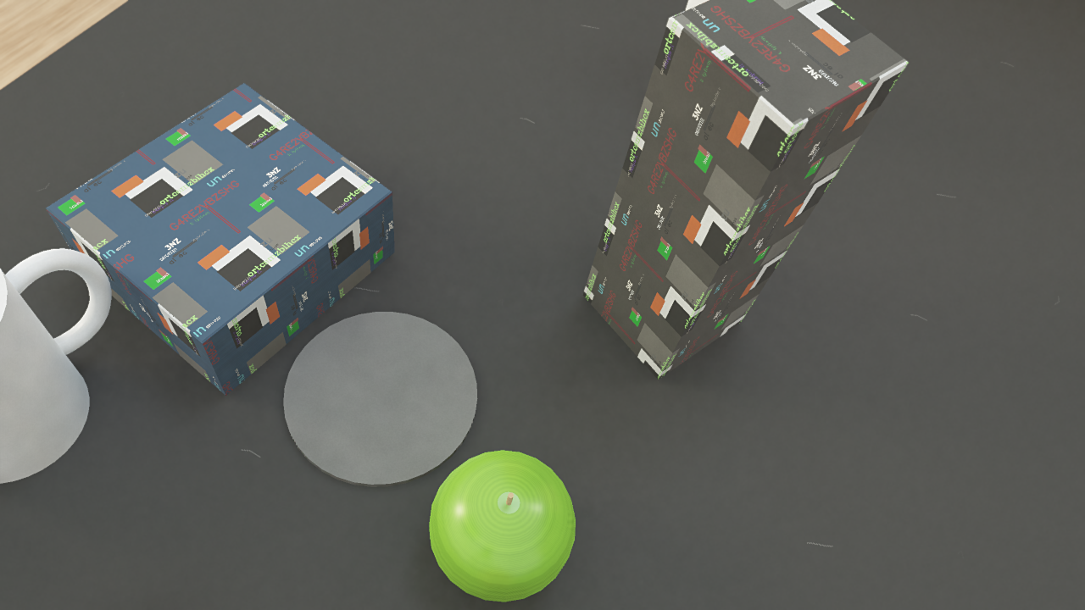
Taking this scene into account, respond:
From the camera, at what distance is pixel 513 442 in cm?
45.4

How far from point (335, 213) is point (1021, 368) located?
432 mm

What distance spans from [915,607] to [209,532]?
1.194ft

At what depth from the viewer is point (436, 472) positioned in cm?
44.0

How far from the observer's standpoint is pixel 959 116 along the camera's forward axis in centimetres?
64.4

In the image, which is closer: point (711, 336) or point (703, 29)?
point (703, 29)

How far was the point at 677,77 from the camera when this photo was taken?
0.347 m

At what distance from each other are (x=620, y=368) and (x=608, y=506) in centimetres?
8.5

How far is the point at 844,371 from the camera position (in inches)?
19.93

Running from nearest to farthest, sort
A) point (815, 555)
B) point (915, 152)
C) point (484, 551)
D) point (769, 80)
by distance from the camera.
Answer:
1. point (769, 80)
2. point (484, 551)
3. point (815, 555)
4. point (915, 152)

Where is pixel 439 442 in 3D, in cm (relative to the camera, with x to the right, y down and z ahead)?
(-5.5, 7.4, 44.5)

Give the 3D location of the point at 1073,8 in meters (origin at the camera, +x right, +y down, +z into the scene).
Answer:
(0.476, -0.266, 0.741)

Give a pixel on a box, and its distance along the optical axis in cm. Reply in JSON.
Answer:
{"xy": [730, 164], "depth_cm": 34.7}

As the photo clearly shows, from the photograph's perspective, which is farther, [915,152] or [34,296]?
[915,152]

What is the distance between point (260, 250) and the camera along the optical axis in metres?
0.429

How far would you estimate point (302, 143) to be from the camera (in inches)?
18.52

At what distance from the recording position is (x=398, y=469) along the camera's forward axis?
43.4cm

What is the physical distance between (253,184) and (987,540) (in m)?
0.450
